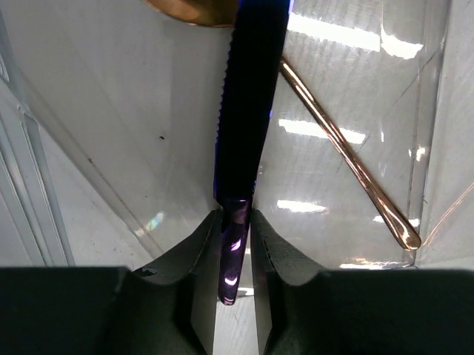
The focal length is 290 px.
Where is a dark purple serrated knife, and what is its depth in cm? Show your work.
Position in the image: (248, 110)
Endpoints: (215, 144), (261, 153)
Apparent span = √((261 - 215)² + (153 - 144)²) = 47 px
Real span ≈ 1.9 cm
Depth = focal length × real span / apparent span = 290 × 1.9 / 47 = 11.7 cm
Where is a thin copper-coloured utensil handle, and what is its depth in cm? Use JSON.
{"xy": [341, 148], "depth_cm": 12.5}
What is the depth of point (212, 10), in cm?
8.9
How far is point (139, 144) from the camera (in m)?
0.12
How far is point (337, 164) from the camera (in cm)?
13.1
